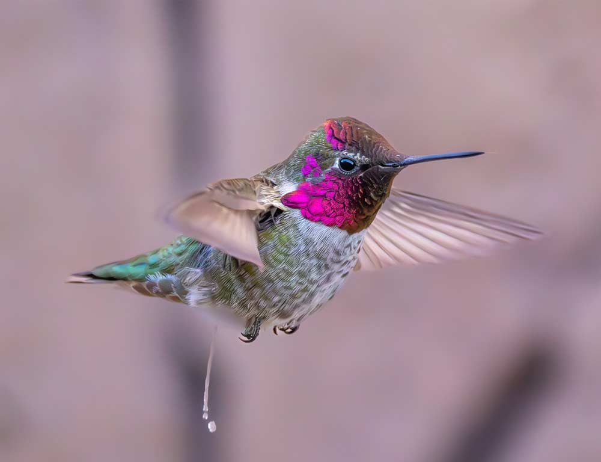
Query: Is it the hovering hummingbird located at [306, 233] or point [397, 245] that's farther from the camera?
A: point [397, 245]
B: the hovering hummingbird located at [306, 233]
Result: A: point [397, 245]
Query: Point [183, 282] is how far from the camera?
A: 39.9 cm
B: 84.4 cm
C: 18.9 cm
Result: C: 18.9 cm
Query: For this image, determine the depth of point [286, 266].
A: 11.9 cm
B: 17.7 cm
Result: B: 17.7 cm
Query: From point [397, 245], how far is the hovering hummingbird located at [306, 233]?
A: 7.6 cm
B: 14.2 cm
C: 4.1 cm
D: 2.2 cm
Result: C: 4.1 cm
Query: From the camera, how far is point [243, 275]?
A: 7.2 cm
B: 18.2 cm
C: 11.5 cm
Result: B: 18.2 cm
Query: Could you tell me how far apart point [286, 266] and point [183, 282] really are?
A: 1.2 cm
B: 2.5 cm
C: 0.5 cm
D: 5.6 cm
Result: B: 2.5 cm
